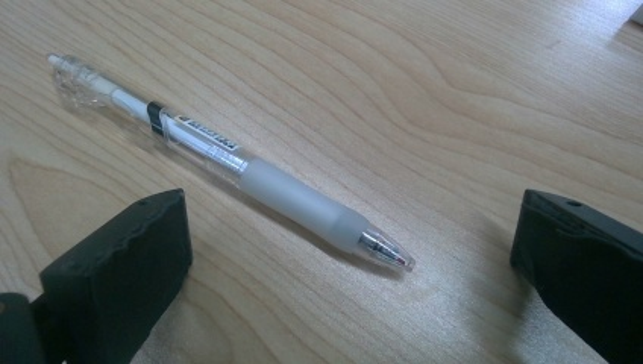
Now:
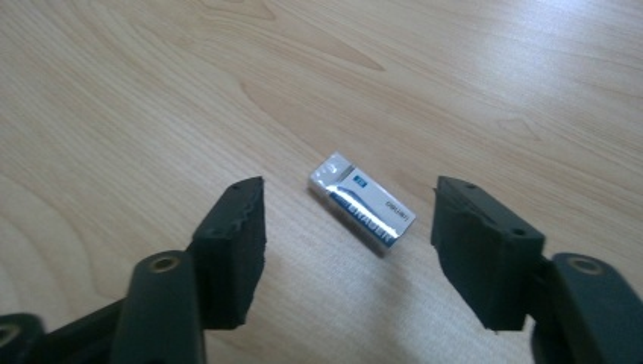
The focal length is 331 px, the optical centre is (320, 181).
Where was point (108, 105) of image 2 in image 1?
out of view
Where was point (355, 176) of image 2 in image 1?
out of view
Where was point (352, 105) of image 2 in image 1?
out of view
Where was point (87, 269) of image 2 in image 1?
[433, 69]
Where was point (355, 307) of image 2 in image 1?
out of view
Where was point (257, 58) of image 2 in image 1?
out of view
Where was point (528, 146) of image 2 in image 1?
out of view
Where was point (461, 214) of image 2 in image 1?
on the gripper
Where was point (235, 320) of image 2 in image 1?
on the gripper
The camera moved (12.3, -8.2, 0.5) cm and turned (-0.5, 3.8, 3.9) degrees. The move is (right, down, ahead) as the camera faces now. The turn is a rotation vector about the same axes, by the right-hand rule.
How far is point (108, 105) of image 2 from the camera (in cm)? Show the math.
In image 1: out of view, so can't triangulate
Depth by eye ≈ 16.1 cm
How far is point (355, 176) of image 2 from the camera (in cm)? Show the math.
In image 1: out of view, so can't triangulate
Depth by eye ≈ 13.5 cm
